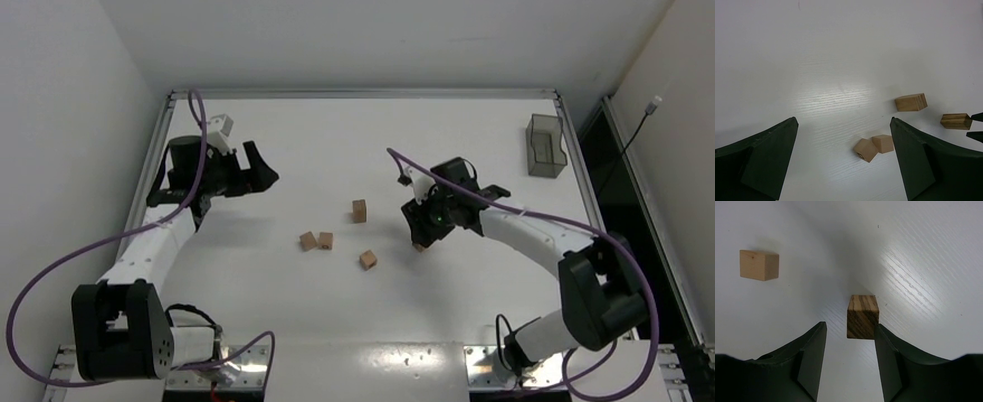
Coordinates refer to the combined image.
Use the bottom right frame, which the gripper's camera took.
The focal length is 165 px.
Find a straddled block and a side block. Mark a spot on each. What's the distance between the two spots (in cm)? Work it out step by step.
Straddled block: at (862, 317), depth ≈ 14.7 cm
Side block: at (758, 265), depth ≈ 17.7 cm
Offset in the image plane ≈ 12.3 cm
Depth offset = 17.7 - 14.7 = 3.0 cm
Distance = sqrt(offset in the image plane^2 + depth offset^2) = sqrt(12.3^2 + 3.0^2) = 12.7 cm
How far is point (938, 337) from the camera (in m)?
0.209
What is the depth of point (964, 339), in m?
0.207
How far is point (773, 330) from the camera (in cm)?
23.0
